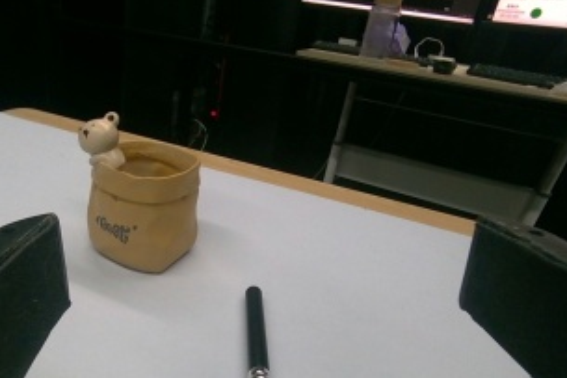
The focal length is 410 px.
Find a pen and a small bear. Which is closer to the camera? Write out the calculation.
Pen: pixel (259, 358), depth ≈ 22.2 cm
Small bear: pixel (99, 136), depth ≈ 26.7 cm
Compare the depths: 22.2 < 26.7
Closer to the camera: pen
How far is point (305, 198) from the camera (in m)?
0.44
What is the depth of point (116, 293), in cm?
27.5
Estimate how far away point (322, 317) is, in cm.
27.2
